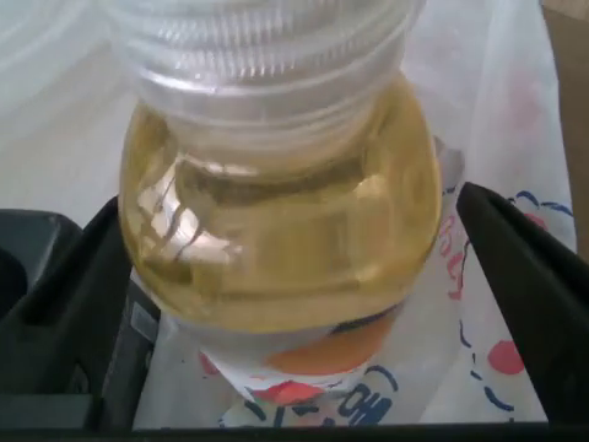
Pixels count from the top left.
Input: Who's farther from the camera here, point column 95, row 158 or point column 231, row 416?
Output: point column 95, row 158
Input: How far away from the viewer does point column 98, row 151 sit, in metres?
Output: 0.268
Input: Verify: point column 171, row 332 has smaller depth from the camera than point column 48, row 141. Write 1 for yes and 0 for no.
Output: 1
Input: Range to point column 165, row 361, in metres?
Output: 0.173
